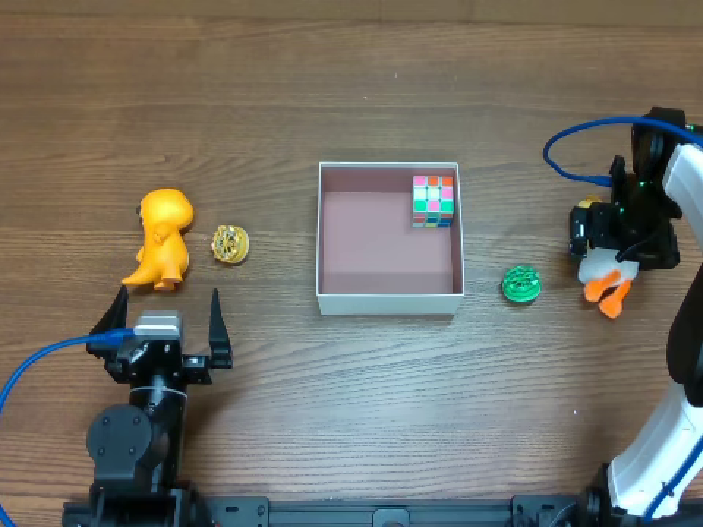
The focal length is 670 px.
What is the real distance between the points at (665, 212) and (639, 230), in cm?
4.7
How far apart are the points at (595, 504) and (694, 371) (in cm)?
25.7
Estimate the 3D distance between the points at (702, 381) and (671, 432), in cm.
8.3
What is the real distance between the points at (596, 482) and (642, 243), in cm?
29.2
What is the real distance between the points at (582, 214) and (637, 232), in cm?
8.9
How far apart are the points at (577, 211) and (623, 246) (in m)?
0.078
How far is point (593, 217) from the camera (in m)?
0.851
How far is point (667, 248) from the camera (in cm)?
83.8
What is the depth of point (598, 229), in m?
0.843
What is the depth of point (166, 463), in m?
0.654
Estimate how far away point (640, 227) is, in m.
0.795
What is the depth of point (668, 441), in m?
0.601
